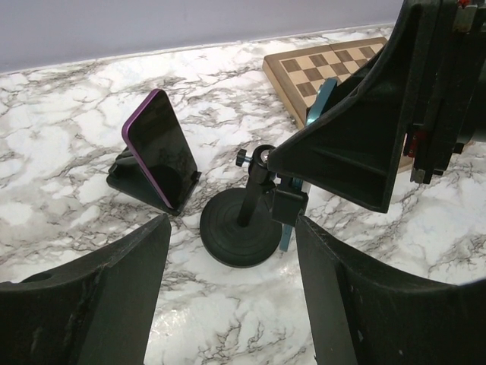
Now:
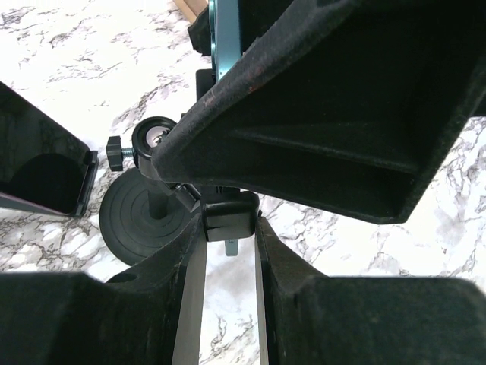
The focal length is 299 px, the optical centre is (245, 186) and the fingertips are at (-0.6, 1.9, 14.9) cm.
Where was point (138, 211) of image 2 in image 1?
[229, 218]
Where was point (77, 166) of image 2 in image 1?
[181, 181]
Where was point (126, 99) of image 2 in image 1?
[227, 144]
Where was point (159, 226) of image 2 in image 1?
[242, 232]
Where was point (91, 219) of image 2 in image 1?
[183, 218]
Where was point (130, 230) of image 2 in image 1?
[221, 230]
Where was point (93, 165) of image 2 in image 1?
[196, 181]
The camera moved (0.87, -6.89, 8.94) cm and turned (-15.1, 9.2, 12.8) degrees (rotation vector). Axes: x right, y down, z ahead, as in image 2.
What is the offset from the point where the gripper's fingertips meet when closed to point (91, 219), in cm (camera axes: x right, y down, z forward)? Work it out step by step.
Same point in image 1: (183, 218)
Lens distortion: small
Without the rotation = (183, 218) rotated by (15.1, -9.2, -12.8) degrees = (131, 158)
Shift in y = 158 - 219 = -61 px
Pixels from centre = 158 - 186 = -28 px
Depth = (focal length * move down - pixels from centre * move ahead) / shift = (299 * (-6.89) - (-28) * 8.94) / (-61) = (-2060.11 - (-250.32)) / (-61) = -1809.79 / (-61) = 29.7 cm
Right of the camera = (x - centre x) * depth / focal length = (91 - 245) * 29.7 / 299 = -15.3 cm
Down from the camera = (y - centre y) * depth / focal length = (219 - 186) * 29.7 / 299 = 3.3 cm
Offset = (right, down, depth) - fingertips = (-15.3, 3.3, 29.7) - (-0.6, 1.9, 14.9) = (-14.7, 1.4, 14.8) cm
Between the fingers? no
